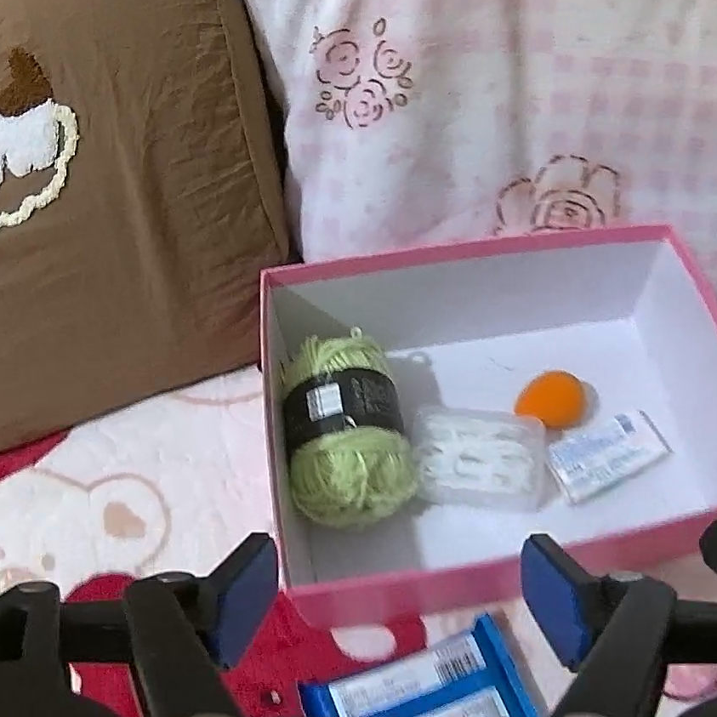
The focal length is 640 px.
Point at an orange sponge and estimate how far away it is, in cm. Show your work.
Location: (550, 395)
Edges: (542, 424), (568, 372)
Size in pixels = sqrt((568 - 542)^2 + (424 - 372)^2) = 58 px
Actual size ≈ 4.0 cm
Depth = focal length * actual size / size in pixels = 640 * 4.0 / 58 = 44.1 cm
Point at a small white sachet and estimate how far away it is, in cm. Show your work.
Location: (608, 456)
Edges: (591, 426), (622, 481)
Size in pixels = sqrt((622 - 591)^2 + (481 - 426)^2) = 63 px
Actual size ≈ 4.3 cm
Depth = focal length * actual size / size in pixels = 640 * 4.3 / 63 = 43.7 cm
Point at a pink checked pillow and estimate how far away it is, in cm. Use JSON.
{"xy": [626, 87], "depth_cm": 37.0}
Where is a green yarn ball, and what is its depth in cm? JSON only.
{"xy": [348, 435], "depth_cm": 36.3}
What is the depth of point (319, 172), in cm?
42.7
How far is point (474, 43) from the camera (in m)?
0.350
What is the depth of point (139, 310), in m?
0.406
